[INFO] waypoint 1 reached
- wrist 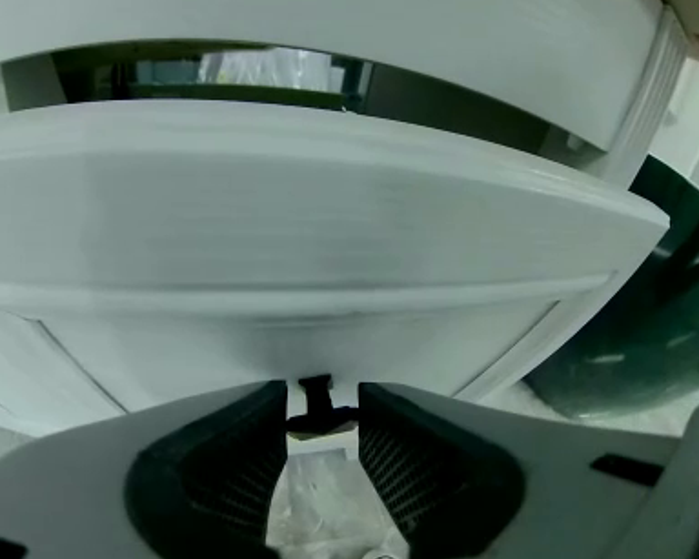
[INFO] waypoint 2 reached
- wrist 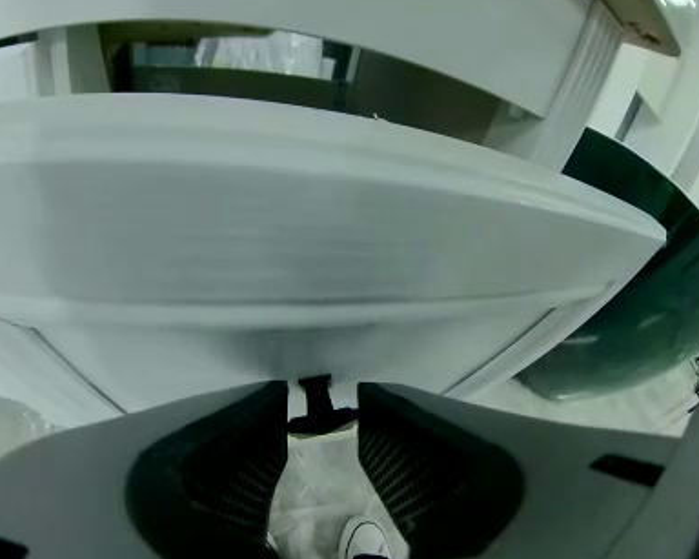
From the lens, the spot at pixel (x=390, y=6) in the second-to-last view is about 5.6 cm away.
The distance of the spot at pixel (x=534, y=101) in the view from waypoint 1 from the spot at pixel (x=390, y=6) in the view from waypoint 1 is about 7.0 cm.
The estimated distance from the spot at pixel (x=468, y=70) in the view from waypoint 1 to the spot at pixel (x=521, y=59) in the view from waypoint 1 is 2.4 cm.
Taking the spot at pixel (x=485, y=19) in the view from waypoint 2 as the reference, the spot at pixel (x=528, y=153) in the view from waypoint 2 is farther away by 7.5 cm.
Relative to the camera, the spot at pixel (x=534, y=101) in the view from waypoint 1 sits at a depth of 8.7 cm.
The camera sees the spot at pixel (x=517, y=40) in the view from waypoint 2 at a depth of 10.9 cm.
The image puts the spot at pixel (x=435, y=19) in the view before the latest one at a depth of 6.1 cm.
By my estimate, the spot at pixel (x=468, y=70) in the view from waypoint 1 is 7.5 cm from the camera.
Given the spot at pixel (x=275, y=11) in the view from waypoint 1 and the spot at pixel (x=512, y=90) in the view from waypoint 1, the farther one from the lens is the spot at pixel (x=512, y=90) in the view from waypoint 1.
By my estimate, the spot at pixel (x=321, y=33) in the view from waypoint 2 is 9.2 cm from the camera.
